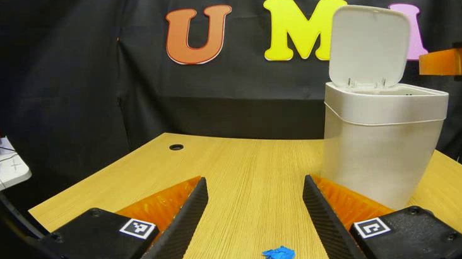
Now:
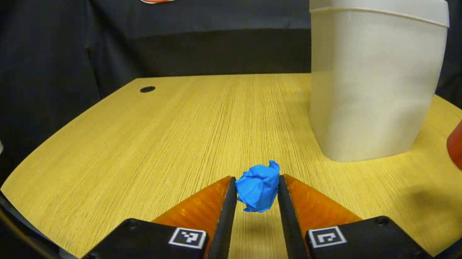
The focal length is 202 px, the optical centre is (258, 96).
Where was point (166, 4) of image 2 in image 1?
[196, 67]
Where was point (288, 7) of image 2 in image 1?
[308, 77]
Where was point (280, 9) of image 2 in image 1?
[300, 79]
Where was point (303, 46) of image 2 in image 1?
[319, 116]
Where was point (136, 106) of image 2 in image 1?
[165, 162]
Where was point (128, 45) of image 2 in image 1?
[158, 101]
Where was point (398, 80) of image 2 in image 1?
[390, 171]
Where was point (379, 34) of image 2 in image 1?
[375, 140]
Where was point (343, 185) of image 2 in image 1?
hidden
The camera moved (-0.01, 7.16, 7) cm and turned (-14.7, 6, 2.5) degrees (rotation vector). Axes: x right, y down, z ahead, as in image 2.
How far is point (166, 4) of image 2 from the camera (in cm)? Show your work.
Match in image 1: (196, 67)
Lens distortion: too large to triangulate
Estimated depth ≈ 58.8 cm
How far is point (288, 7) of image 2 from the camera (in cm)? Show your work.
Match in image 1: (308, 77)
Lens distortion: too large to triangulate
Estimated depth ≈ 61.7 cm
